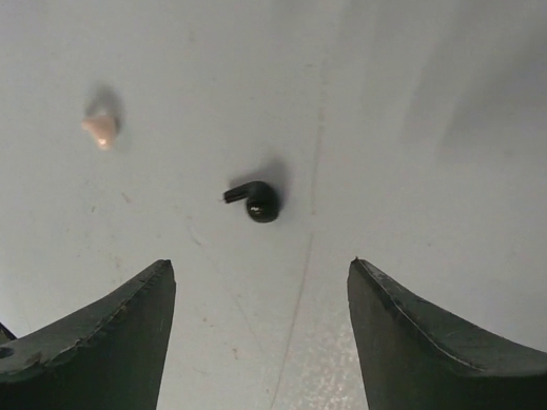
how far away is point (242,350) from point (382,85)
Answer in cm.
16.4
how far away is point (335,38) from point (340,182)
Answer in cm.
5.4
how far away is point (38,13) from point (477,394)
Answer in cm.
27.9
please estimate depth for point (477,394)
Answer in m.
0.062
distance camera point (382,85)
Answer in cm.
16.0
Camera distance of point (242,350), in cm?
25.3
